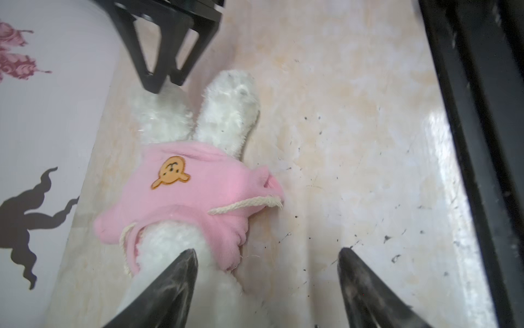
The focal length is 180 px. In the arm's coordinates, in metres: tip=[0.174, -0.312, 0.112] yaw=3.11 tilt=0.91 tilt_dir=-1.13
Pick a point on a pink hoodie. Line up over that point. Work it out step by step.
Pink hoodie: pixel (188, 179)
Where the gripper would land: (316, 240)
Error right in the image ≈ -0.096 m
Error up in the image ≈ 0.054 m
Image right, in the arm's axes = (cos(yaw), sin(yaw)) = (cos(3.11), sin(3.11)) = (-1.000, 0.032)
Image up, in the arm's axes = (-sin(yaw), cos(yaw)) = (-0.032, -1.000)
Move = error right · image right + error up · image up = -0.096 · (-1.000, 0.032) + 0.054 · (-0.032, -1.000) = (0.094, -0.057) m
Goal = tip + move = (0.174, -0.312) + (0.094, -0.057) = (0.268, -0.369) m
Length of the move = √(0.094² + (-0.057)²) = 0.110 m
Lined up before moving (within 0.02 m)? 0.110 ≥ 0.02, so no
